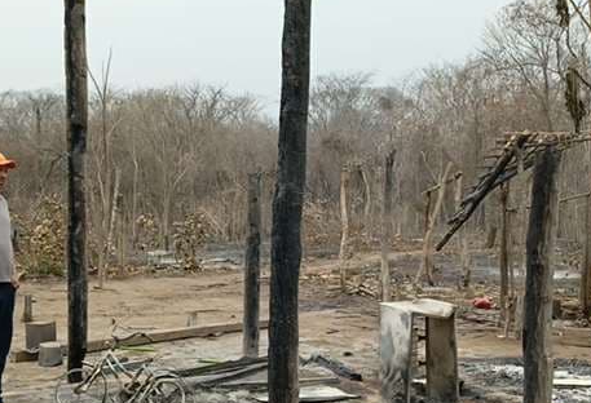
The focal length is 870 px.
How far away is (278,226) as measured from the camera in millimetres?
4928

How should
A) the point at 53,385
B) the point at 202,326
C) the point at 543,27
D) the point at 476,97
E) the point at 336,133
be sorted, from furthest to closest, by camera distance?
the point at 336,133
the point at 476,97
the point at 543,27
the point at 202,326
the point at 53,385

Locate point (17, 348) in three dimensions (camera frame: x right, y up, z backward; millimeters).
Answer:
(-3296, -1740, -10232)

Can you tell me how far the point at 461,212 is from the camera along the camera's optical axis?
11.1 m

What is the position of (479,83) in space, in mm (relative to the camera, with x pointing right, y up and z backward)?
(7289, 4686, -34752)

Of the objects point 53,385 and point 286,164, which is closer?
point 286,164

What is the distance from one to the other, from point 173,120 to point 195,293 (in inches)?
651

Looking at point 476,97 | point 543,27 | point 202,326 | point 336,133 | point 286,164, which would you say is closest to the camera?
point 286,164

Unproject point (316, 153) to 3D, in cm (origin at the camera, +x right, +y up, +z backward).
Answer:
(100, 233, -4205)

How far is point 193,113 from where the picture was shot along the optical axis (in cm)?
3747

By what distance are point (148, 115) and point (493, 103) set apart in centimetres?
1278

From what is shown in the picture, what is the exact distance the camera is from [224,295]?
1670 cm

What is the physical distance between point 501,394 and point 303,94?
13.9 ft

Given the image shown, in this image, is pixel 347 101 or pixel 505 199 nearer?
pixel 505 199

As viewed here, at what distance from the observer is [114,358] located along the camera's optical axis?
7.06m

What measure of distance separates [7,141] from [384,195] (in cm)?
2281

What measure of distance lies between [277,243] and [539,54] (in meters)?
26.1

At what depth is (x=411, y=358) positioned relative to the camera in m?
6.79

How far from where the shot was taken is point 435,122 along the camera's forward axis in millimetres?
37351

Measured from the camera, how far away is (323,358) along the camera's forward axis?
935 centimetres

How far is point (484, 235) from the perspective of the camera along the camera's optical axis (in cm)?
3318

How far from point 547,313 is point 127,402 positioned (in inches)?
125

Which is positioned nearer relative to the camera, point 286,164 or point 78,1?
point 286,164
